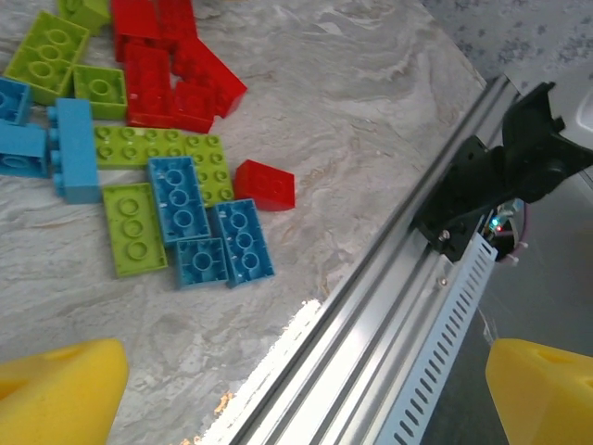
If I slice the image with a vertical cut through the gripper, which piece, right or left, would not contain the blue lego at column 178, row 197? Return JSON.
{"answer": "right"}
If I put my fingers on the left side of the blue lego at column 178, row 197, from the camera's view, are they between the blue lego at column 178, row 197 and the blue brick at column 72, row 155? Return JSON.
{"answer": "yes"}
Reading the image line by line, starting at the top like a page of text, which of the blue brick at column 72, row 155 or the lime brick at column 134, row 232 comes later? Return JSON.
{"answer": "the lime brick"}
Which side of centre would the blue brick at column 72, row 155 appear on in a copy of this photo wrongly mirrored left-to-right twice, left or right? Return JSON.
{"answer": "left"}
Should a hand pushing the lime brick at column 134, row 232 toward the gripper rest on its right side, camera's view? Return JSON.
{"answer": "no"}
